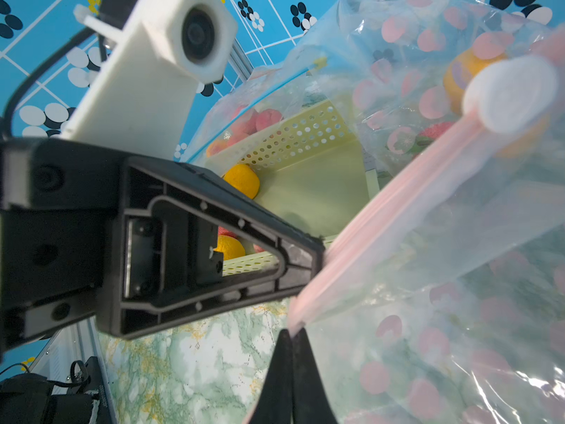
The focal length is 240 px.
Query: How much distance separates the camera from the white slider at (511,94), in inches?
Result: About 2.5 in.
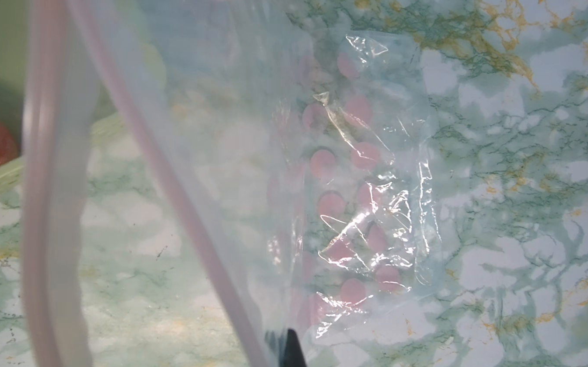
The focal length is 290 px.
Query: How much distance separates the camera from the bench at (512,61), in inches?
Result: About 13.5 in.
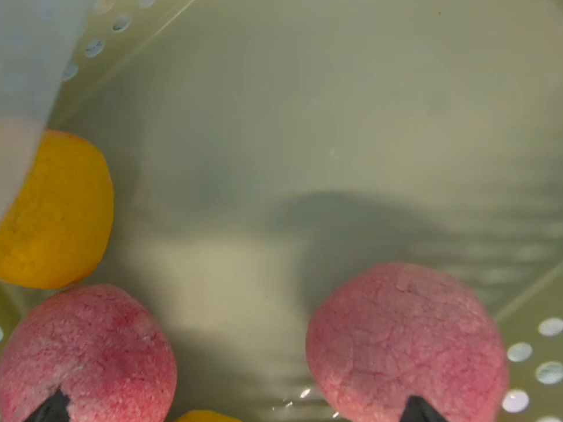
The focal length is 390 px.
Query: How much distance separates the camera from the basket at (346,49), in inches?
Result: About 7.1 in.
